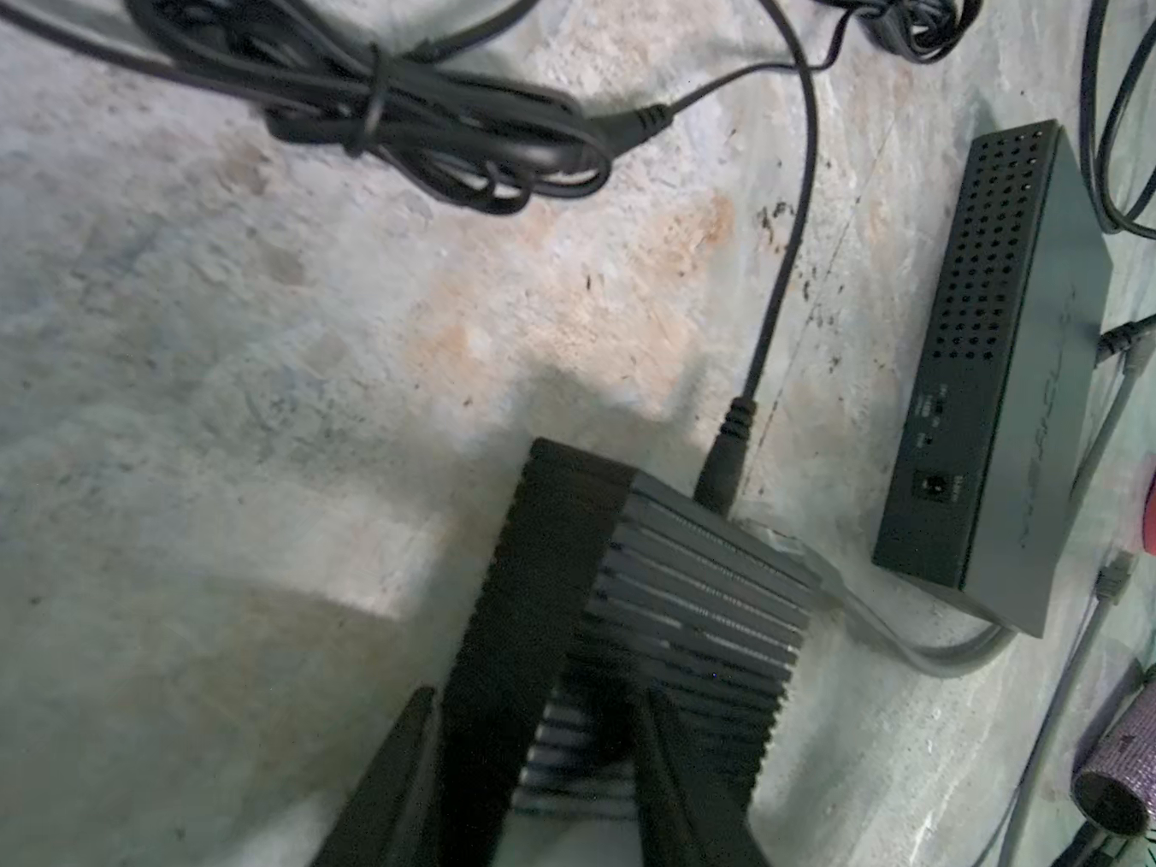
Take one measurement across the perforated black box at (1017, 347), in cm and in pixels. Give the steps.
True size ≈ 15.8 cm
Edge pixels: (956, 604), (1066, 141)
Apparent size = sqrt((1066 - 956)^2 + (604 - 141)^2) = 476 px
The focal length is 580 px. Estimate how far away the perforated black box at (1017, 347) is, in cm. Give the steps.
Depth = focal length * true size / apparent size = 580 * 15.8 / 476 = 19.3 cm
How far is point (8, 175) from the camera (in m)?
0.07
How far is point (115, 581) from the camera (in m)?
0.08
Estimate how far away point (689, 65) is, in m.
0.13
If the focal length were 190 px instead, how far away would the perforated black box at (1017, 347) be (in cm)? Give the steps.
Depth = focal length * true size / apparent size = 190 * 15.8 / 476 = 6.3 cm
